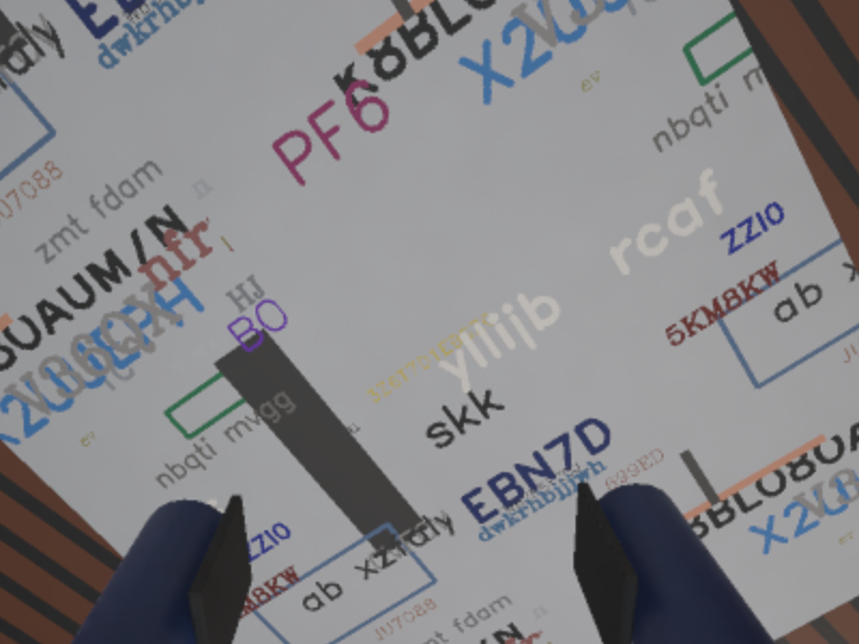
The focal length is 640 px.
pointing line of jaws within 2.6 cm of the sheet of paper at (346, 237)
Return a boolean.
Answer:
False
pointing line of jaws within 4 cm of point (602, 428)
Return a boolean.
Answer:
False
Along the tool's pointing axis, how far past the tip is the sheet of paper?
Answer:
7.1 cm
